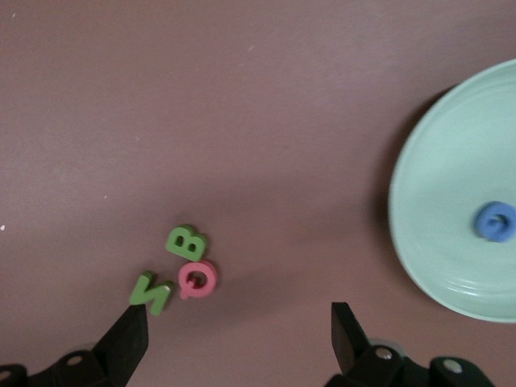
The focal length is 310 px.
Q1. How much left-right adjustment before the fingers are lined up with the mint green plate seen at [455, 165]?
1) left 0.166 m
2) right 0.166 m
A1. 2

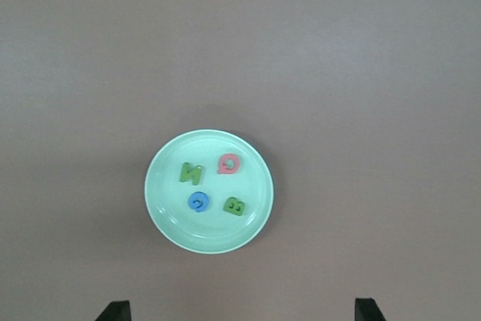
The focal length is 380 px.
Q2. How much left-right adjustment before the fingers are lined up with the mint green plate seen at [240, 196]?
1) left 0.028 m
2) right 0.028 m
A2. 1

